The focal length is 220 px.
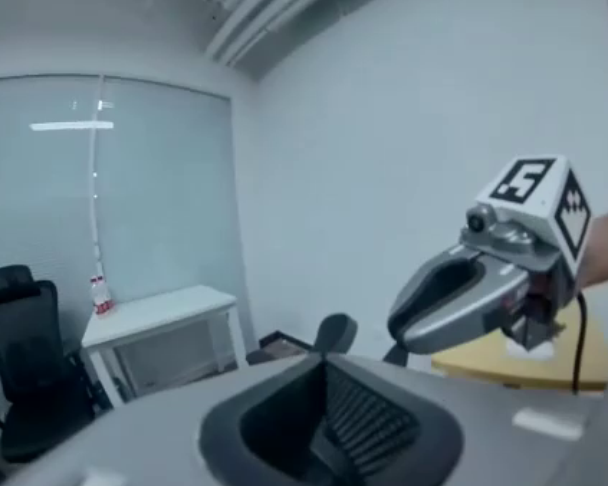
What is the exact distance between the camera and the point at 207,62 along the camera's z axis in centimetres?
143.6

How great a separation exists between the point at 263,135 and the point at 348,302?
4.914ft

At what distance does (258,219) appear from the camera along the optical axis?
6.135 ft

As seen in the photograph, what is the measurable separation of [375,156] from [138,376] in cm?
205.2

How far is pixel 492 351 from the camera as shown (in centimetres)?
48.8

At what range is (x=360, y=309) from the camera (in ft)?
4.310

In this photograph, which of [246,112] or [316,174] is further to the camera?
[246,112]

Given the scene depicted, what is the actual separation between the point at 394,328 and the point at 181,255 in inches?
62.94

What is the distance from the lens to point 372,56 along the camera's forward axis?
1021mm

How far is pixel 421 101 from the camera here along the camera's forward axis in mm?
910

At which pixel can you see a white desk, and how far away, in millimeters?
(161, 314), 956 millimeters

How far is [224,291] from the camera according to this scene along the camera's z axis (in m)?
1.683

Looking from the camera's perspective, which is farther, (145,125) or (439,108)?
(145,125)

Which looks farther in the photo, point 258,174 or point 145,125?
point 258,174

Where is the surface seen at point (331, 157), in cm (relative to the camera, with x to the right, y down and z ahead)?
(17.2, -54.6, 132.5)

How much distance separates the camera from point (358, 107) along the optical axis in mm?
1149

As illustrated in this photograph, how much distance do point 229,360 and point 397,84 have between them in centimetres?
223.7

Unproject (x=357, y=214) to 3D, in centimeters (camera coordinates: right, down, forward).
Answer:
(31.5, -16.8, 125.9)
